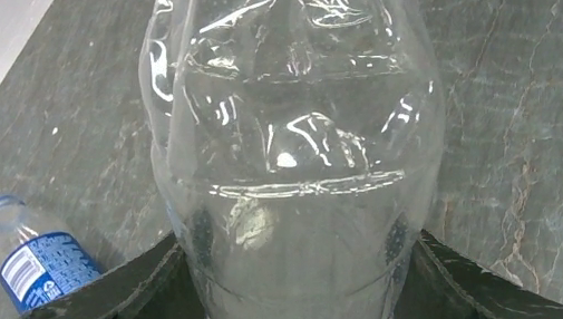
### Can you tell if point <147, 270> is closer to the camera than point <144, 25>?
yes

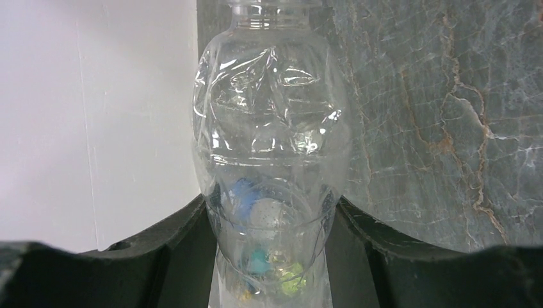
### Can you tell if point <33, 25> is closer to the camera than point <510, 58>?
no

